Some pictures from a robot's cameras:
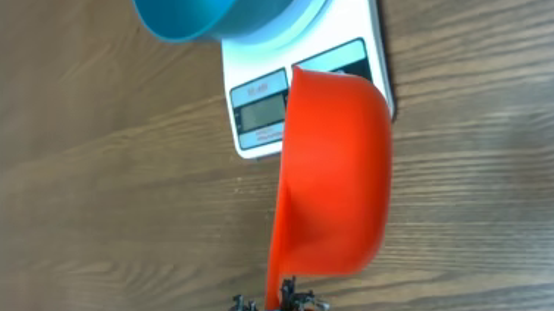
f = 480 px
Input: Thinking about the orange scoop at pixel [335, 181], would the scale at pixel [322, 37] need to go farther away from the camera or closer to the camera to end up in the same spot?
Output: closer
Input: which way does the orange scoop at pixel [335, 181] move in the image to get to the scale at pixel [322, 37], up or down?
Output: up
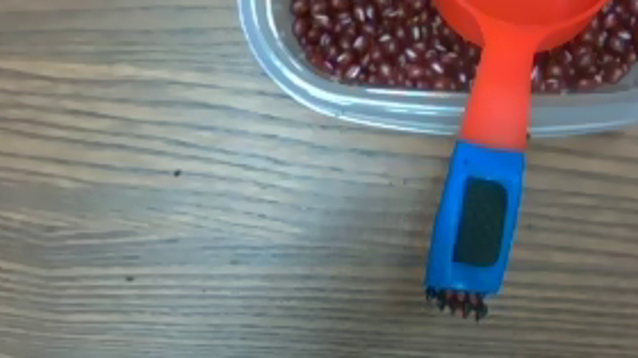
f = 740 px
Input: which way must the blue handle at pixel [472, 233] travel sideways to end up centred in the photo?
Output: left
